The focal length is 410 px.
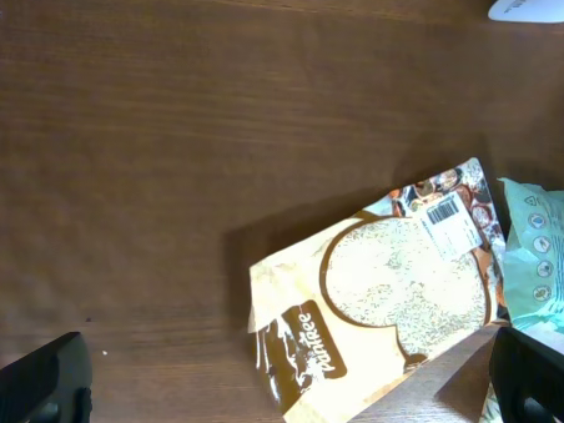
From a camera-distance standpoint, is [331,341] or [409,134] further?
[409,134]

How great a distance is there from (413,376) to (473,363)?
5.7 cm

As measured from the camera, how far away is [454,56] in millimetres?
339

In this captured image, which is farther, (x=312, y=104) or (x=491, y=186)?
(x=491, y=186)

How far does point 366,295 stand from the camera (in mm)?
321

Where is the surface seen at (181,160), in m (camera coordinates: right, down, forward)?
(-0.078, -0.040, 0.316)

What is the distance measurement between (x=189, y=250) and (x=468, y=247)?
226 mm

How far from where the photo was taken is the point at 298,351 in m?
0.311

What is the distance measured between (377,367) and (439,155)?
183mm

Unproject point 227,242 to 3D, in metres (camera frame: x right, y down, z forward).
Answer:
(-0.043, 0.025, 0.324)

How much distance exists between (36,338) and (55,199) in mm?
107

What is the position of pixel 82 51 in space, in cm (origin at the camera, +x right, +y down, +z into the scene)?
(-14.8, -11.9, 30.3)

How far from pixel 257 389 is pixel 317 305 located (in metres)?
0.091

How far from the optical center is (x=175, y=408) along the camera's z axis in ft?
1.070

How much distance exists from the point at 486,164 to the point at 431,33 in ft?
0.399

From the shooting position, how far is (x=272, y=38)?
1.048 feet

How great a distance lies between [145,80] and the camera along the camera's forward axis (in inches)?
12.18

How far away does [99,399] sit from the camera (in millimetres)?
318

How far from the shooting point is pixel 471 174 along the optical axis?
319 mm

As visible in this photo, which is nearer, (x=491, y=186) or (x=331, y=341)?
(x=331, y=341)

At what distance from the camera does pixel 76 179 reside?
0.307m
